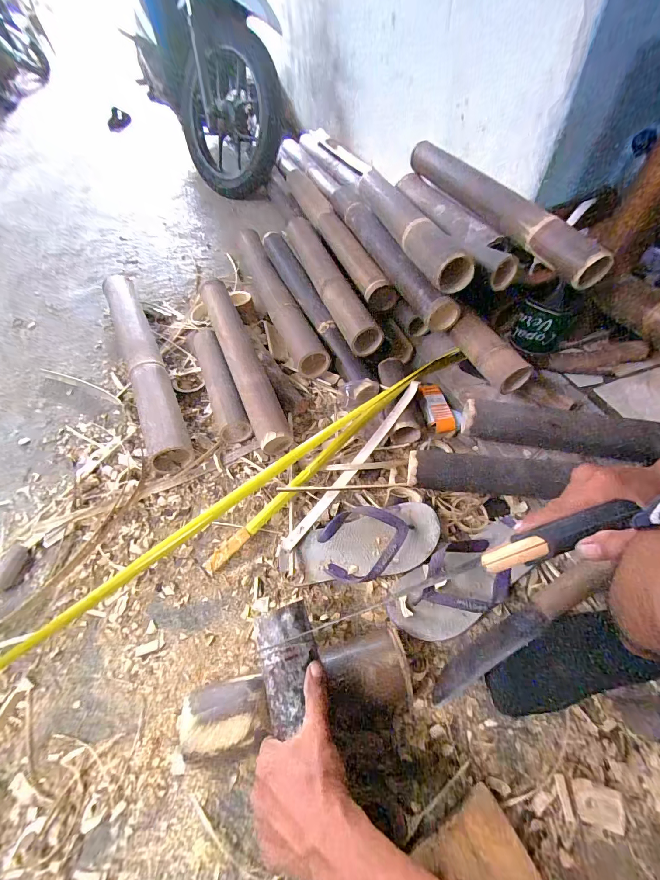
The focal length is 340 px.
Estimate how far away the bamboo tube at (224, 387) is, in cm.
74.1
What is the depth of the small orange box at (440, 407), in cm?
70.7
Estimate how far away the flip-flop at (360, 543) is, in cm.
53.7
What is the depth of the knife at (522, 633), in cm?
45.8
